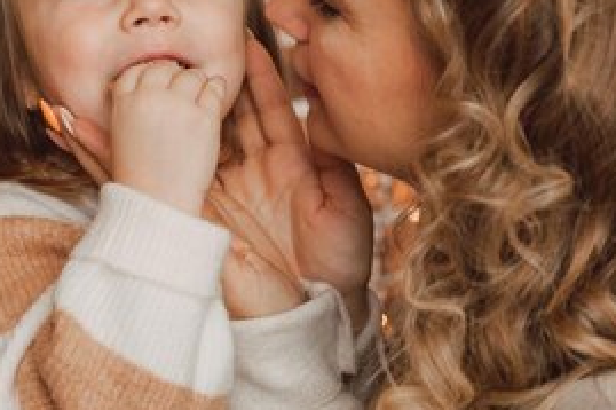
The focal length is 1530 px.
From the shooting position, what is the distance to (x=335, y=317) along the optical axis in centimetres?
124

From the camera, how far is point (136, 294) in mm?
1055

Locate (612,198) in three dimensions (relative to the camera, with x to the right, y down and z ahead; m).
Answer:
(0.21, 0.00, 1.06)

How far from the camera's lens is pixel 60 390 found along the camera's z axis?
3.39 feet

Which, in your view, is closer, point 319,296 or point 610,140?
point 610,140

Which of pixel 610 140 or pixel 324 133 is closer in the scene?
pixel 610 140

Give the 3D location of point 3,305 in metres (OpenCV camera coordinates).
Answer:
(-0.22, 0.07, 1.11)

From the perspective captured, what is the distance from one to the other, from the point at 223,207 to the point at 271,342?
17cm

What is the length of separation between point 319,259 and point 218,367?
0.24 m

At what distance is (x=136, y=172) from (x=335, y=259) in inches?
9.8

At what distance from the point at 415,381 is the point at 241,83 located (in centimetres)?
34

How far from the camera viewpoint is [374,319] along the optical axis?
134cm

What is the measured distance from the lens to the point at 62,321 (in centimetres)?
104

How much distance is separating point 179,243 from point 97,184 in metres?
0.22

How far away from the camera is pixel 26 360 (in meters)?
1.07

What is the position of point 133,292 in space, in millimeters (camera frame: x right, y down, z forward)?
(-120, 60, 1055)

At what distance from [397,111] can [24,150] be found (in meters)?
0.35

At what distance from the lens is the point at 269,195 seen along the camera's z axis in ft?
4.35

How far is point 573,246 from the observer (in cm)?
106

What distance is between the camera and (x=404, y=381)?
3.68 feet
